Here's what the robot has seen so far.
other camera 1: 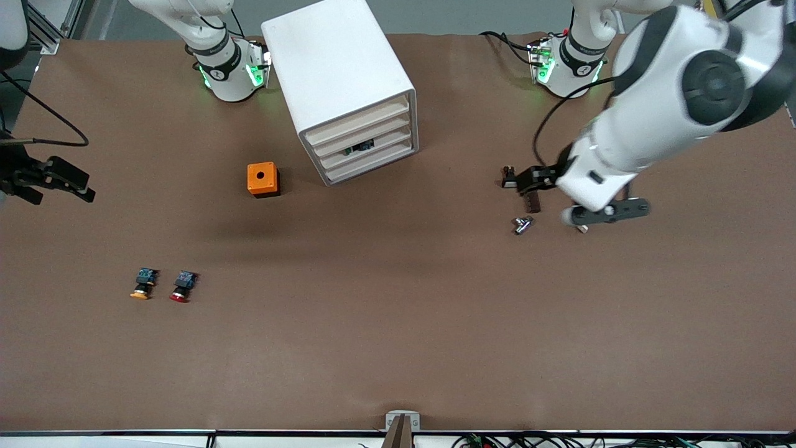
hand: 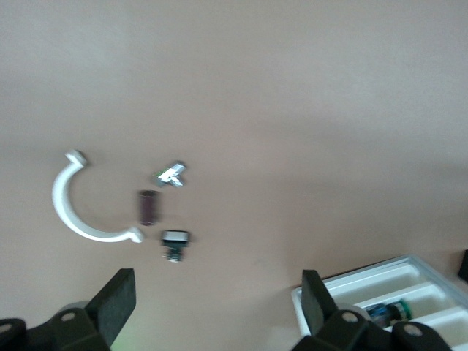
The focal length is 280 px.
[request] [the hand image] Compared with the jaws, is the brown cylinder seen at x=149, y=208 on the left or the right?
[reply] Left
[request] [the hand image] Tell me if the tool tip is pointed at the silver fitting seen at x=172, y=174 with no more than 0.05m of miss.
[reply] No
